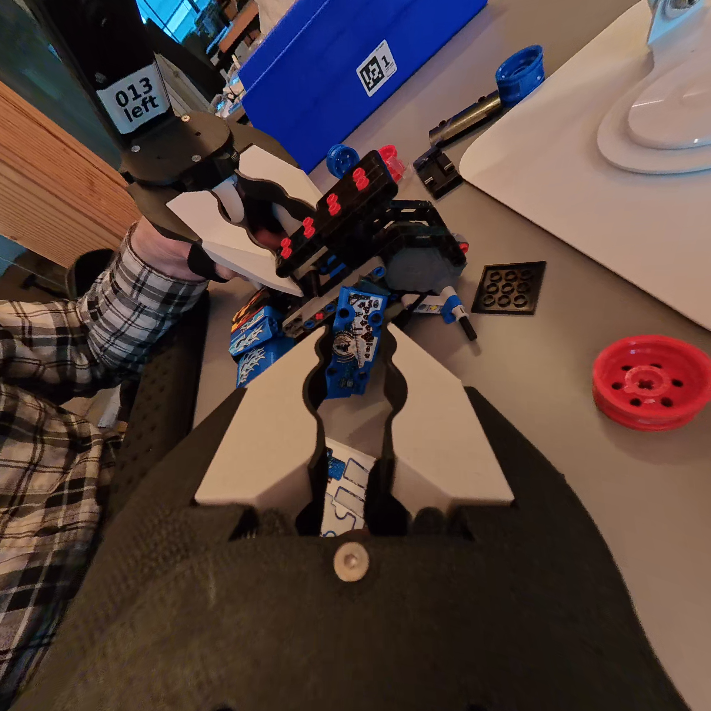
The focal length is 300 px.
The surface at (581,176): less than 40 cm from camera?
yep

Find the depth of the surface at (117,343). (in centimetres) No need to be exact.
I'd estimate 36 cm.

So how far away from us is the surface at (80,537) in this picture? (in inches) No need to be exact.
10 in, roughly.

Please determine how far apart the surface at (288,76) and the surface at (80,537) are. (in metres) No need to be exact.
~0.47 m

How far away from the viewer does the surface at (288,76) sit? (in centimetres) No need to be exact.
31 cm from the camera.

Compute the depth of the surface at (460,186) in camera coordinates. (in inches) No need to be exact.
It's roughly 9 in from the lens.

